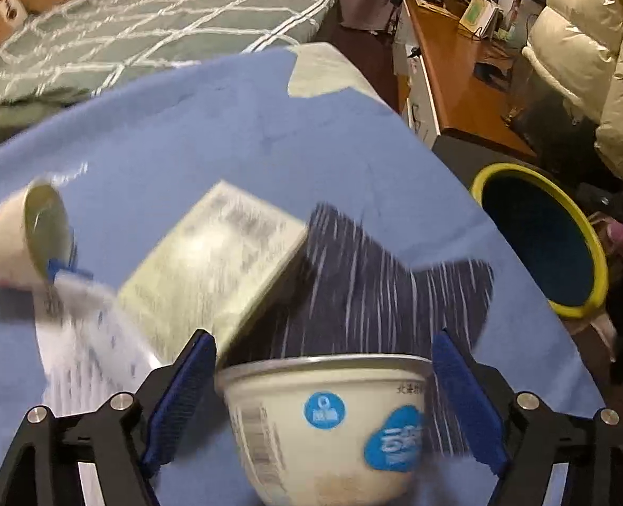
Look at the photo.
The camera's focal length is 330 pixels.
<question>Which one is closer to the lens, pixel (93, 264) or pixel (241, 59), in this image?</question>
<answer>Pixel (93, 264).</answer>
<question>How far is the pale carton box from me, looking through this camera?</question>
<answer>17.6cm.</answer>
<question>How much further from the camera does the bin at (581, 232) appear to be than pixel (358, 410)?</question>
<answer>26.0cm.</answer>
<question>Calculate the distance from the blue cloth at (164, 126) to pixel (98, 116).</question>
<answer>8.9cm.</answer>
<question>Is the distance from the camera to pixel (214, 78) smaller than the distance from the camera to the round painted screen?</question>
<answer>There isn't a round painted screen in this view.</answer>
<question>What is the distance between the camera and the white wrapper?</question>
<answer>17.1cm.</answer>
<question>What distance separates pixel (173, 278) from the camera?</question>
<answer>17.0cm.</answer>
